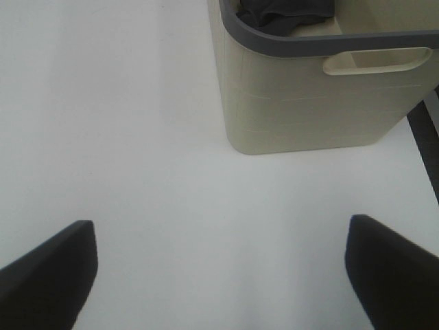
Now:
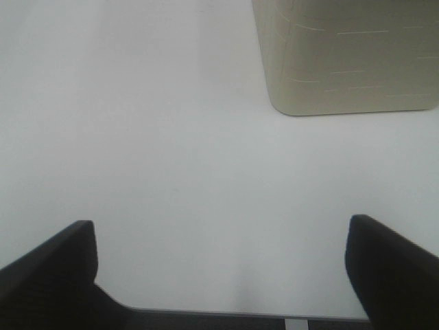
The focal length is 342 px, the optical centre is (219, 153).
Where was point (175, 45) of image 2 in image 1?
[137, 78]
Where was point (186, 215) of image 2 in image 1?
[151, 259]
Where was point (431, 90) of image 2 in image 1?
[370, 132]
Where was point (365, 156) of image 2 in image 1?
[313, 192]
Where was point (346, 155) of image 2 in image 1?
[297, 191]
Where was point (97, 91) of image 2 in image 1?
[59, 131]
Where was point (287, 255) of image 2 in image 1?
[243, 293]
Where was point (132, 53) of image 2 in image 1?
[93, 88]
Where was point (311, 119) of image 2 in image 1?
[265, 156]
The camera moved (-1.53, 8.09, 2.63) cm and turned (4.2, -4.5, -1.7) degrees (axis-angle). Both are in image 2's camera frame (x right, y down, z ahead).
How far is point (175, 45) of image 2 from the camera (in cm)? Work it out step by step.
Match in image 1: (137, 78)
Lens distortion: small
Corrected for the turn = (137, 78) rotated by (-4.2, 4.5, 1.7) degrees = (168, 103)
Disparity in y = 103 - 45 = 58 px
Pixels from centre = 103 - 153 = -50 px
Depth = (focal length * move down - pixels from centre * move ahead) / disparity = (342 * 8.09 - (-50) * 2.63) / 58 = (2766.78 - (-131.5)) / 58 = 2898.28 / 58 = 50.0 cm
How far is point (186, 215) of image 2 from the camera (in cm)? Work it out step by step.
Match in image 1: (151, 259)
Lens distortion: small
Corrected for the turn = (151, 259) rotated by (-4.2, 4.5, 1.7) degrees = (174, 284)
Disparity in y = 284 - 215 = 69 px
Pixels from centre = 284 - 153 = 131 px
Depth = (focal length * move down - pixels from centre * move ahead) / disparity = (342 * 8.09 - 131 * 2.63) / 69 = (2766.78 - 344.53) / 69 = 2422.25 / 69 = 35.1 cm
